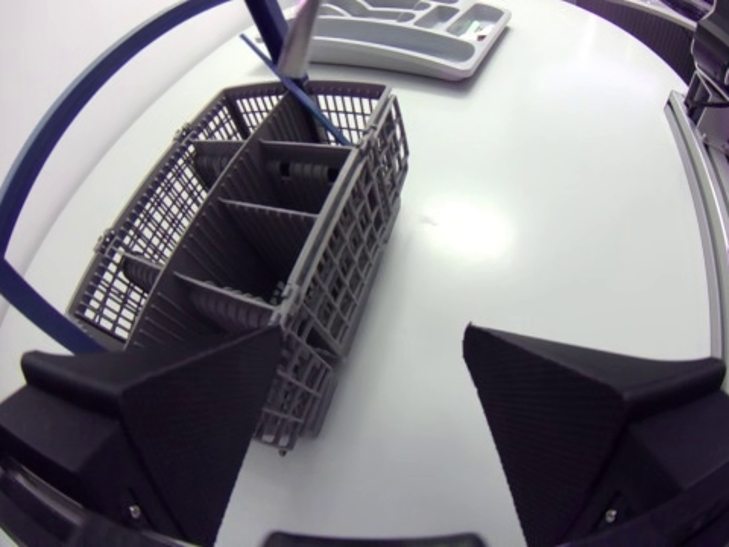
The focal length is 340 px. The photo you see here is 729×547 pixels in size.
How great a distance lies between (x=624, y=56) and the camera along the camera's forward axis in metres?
0.389

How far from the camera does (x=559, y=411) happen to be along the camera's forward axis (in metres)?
0.063

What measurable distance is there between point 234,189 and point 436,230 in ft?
0.540

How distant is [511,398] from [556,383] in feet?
0.074

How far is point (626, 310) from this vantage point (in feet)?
0.704

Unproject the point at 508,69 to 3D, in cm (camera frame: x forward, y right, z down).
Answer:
(38.7, 20.0, -28.1)

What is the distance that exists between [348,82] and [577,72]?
1.299 feet

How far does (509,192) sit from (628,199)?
5.12 inches

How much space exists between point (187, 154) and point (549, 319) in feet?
0.995

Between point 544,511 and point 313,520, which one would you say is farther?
point 313,520

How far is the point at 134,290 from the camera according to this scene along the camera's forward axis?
203 mm

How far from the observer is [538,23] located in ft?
1.525

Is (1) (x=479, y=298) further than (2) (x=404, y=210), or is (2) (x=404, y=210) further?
(2) (x=404, y=210)

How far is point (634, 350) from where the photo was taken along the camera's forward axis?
19.9 cm

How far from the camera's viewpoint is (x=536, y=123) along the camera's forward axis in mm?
325

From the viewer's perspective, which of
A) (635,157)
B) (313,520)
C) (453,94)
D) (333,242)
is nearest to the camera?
(333,242)

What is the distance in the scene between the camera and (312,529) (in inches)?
7.26

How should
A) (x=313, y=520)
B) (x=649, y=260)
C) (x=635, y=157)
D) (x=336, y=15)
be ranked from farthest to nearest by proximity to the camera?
(x=336, y=15), (x=635, y=157), (x=649, y=260), (x=313, y=520)

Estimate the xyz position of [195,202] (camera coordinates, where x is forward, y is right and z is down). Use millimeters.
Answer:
(248, -136, -54)

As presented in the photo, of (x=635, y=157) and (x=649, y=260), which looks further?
(x=635, y=157)

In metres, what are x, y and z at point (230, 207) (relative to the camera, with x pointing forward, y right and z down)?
(0.185, -0.078, -0.037)

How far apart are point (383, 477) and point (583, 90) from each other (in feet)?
1.631

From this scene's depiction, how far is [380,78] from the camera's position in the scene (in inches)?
16.13
